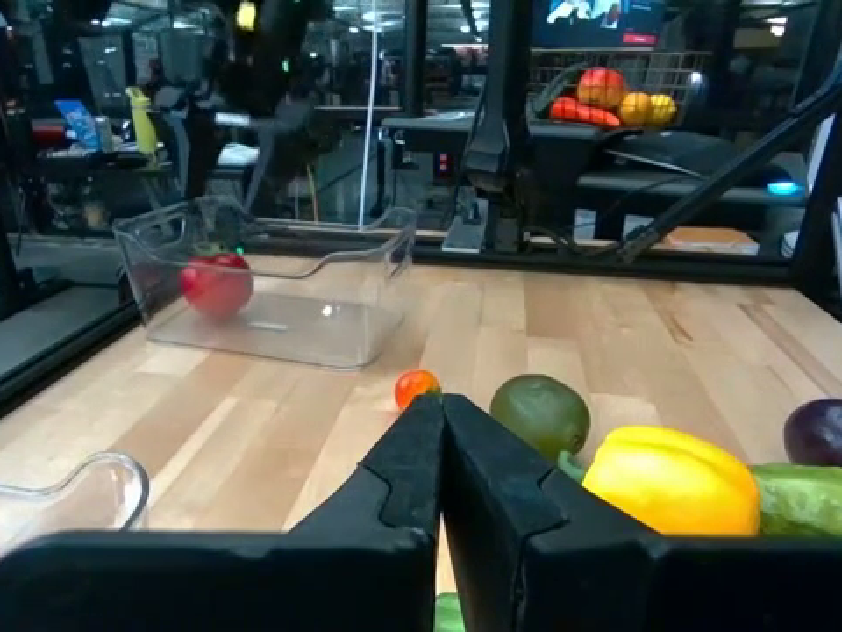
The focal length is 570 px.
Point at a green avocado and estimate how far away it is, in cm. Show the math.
Pixel: (537, 406)
Opposite edges: (507, 383), (583, 443)
Span in the image = √((583 - 507)² + (443 - 383)²) = 97 px
True span ≈ 6.3 cm
Distance = focal length × true span / span in the image = 570 × 6.3 / 97 = 37.0 cm
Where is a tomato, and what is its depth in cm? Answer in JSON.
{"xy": [214, 290], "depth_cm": 49.4}
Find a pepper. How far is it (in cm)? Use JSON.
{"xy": [662, 474], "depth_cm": 26.0}
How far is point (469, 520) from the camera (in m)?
0.081
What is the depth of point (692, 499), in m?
0.250
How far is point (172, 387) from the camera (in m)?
0.464
